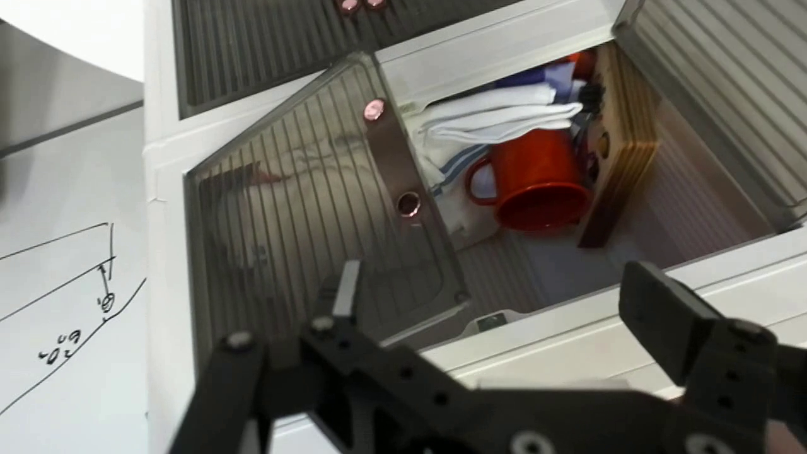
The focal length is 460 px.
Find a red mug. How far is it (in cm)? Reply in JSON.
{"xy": [536, 161], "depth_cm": 43.2}
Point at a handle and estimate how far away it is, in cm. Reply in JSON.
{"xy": [392, 154], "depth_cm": 30.7}
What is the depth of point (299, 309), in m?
0.313
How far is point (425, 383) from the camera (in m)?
0.089
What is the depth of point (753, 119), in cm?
30.2
